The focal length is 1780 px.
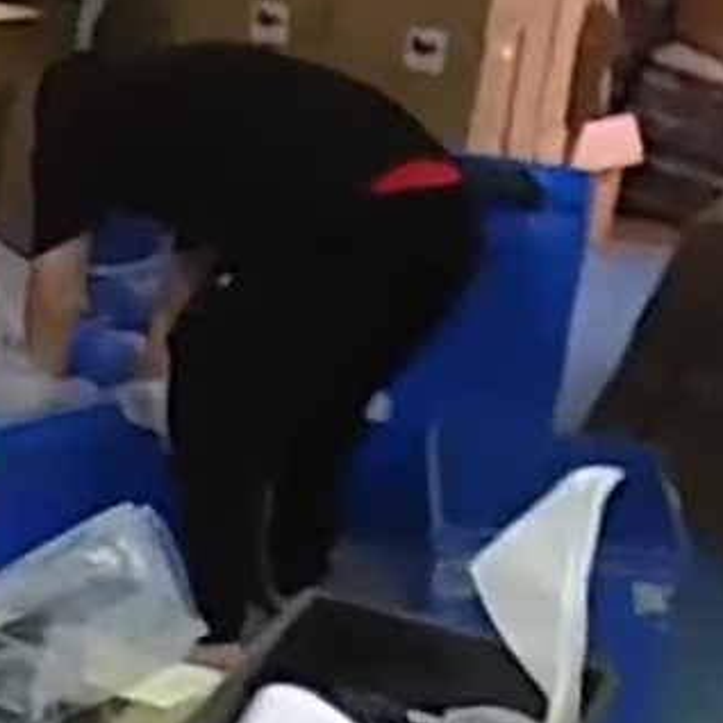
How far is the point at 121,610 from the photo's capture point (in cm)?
139.3

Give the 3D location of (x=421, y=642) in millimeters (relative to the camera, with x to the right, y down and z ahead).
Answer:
(50, 235, 1489)

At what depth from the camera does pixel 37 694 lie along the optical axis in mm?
1289

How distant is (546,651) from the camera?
4.603 ft

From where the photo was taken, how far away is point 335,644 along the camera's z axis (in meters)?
1.490

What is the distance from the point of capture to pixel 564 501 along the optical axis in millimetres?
1406

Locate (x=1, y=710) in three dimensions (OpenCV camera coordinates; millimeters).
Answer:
(-266, 259, 1293)

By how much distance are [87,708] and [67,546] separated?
14.2 cm

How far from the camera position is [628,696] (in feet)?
9.528

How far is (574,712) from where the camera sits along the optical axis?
4.505ft

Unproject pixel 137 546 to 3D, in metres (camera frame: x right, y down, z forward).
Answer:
(-0.162, 0.134, 1.278)

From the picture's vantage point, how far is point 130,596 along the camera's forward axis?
138.2cm

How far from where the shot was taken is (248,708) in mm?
1338
